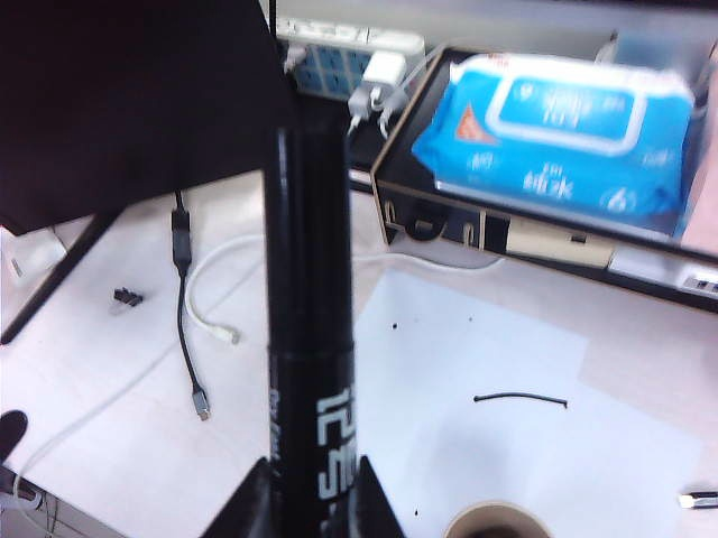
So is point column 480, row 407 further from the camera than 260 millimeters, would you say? Yes
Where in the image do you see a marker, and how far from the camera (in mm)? column 312, row 336, 84 millimeters
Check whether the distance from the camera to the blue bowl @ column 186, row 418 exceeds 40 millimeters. Blue bowl not visible
